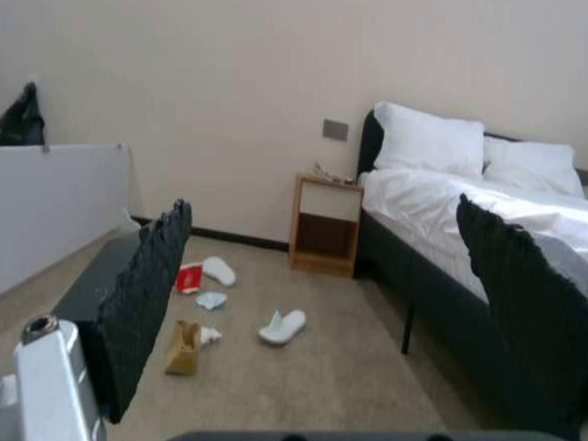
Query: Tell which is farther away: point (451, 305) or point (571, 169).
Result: Point (571, 169).
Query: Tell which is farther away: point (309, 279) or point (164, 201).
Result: Point (164, 201).
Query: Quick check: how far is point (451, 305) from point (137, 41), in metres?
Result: 2.14 m.
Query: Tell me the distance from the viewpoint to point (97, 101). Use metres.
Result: 2.15 m.
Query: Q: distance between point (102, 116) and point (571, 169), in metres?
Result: 3.18 m.
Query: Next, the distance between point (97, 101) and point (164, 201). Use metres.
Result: 0.63 m.
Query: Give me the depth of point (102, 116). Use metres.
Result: 2.17 m.
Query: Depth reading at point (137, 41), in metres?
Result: 2.12 m.
